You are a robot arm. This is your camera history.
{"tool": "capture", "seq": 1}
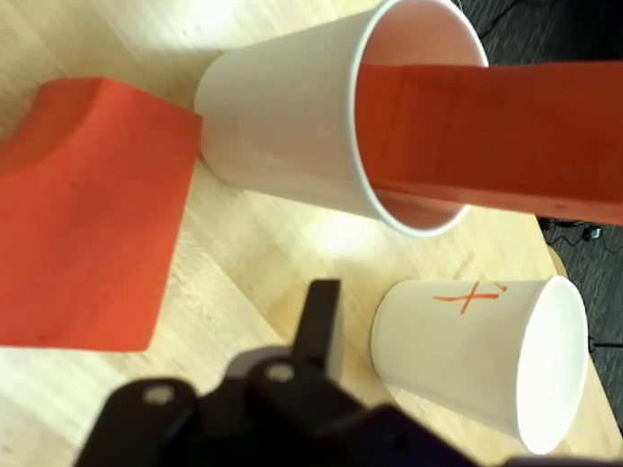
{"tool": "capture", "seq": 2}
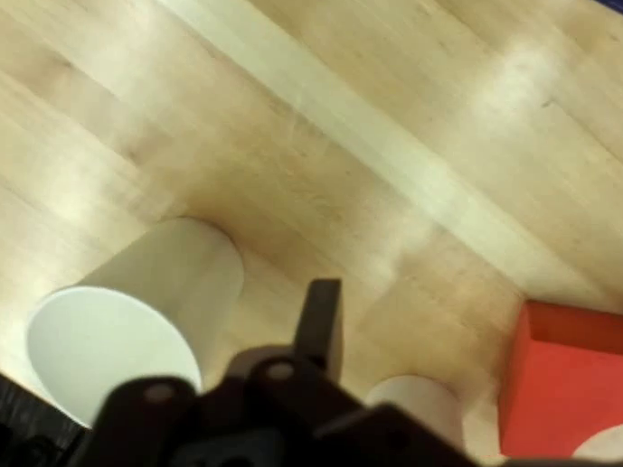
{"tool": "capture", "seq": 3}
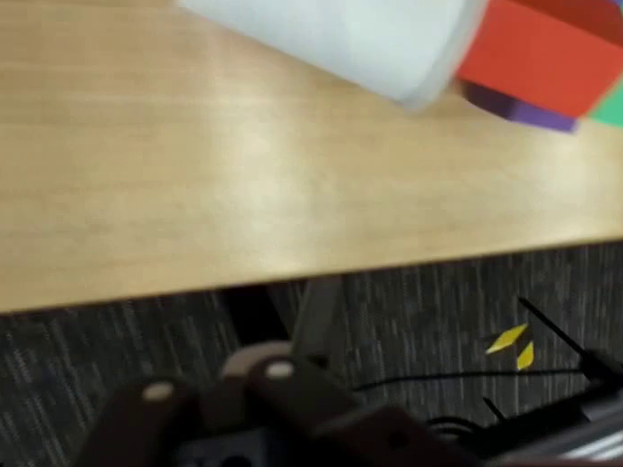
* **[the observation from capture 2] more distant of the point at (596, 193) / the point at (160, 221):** point at (160, 221)
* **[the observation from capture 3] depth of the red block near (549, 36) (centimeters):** 22.0
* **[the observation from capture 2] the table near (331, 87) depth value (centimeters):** 31.1
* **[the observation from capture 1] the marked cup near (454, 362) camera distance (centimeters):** 30.1
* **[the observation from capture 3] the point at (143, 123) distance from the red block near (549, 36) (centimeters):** 15.6
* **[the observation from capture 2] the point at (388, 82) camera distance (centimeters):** 30.5
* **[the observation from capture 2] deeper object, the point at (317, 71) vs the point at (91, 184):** point at (91, 184)
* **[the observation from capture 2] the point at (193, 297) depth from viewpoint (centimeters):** 30.2
